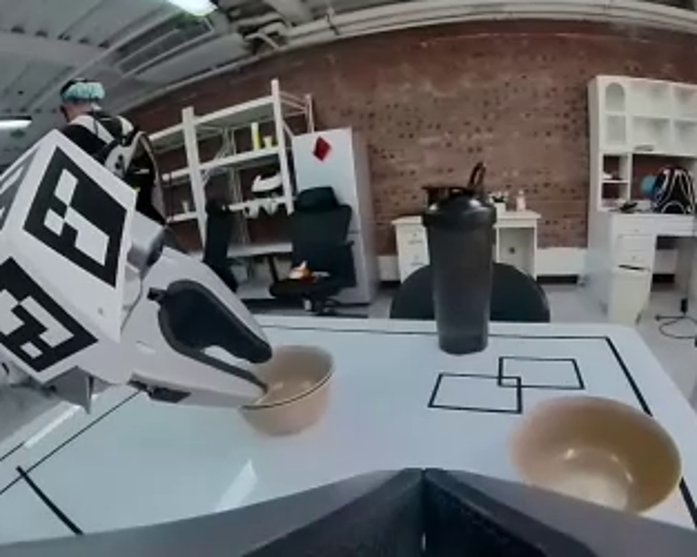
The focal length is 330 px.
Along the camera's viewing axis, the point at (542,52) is 2.45 meters out.
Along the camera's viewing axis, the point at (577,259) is 2.76 meters out.
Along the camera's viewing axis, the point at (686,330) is 1.60 meters out.
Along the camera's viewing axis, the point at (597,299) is 2.32 meters out.
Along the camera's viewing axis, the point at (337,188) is 2.79 meters out.
